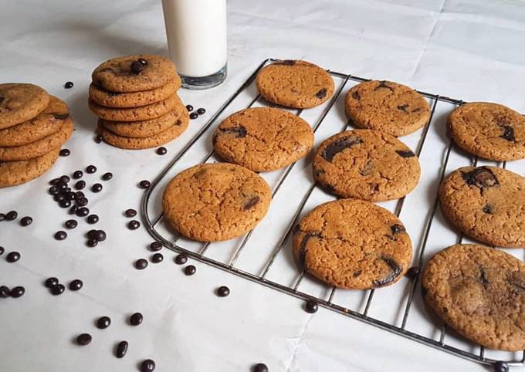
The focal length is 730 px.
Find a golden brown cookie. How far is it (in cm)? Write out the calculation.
Position in the image: (353, 244)
Edge pixels: (294, 235), (411, 255)
Size in pixels = √((411 - 294)² + (255 - 235)²) = 119 px
Real size ≈ 8.0 cm
Distance from the camera = focal length · real size / size in pixels = 730 · 8.0 / 119 = 49.1 cm
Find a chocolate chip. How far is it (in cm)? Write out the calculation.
Position in the image: (340, 147)
Edge pixels: (321, 155), (360, 138)
Size in pixels = √((360 - 321)² + (155 - 138)²) = 43 px
Real size ≈ 3.2 cm
Distance from the camera = focal length · real size / size in pixels = 730 · 3.2 / 43 = 54.3 cm
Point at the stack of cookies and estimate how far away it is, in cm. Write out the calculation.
Position in the image: (137, 101)
Edge pixels: (101, 64), (173, 139)
Size in pixels = √((173 - 101)² + (139 - 64)²) = 104 px
Real size ≈ 7.9 cm
Distance from the camera = focal length · real size / size in pixels = 730 · 7.9 / 104 = 55.5 cm
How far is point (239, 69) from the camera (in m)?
0.686
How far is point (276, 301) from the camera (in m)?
0.475
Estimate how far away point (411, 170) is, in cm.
54.5
